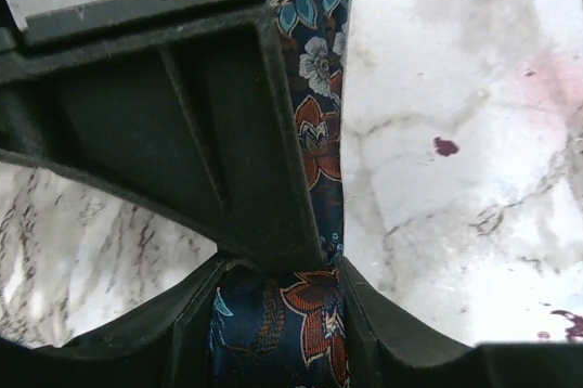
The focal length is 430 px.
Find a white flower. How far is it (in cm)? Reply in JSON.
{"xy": [313, 68], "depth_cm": 13.4}
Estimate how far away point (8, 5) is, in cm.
7.8
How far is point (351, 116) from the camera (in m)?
0.172
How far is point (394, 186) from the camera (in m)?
0.162
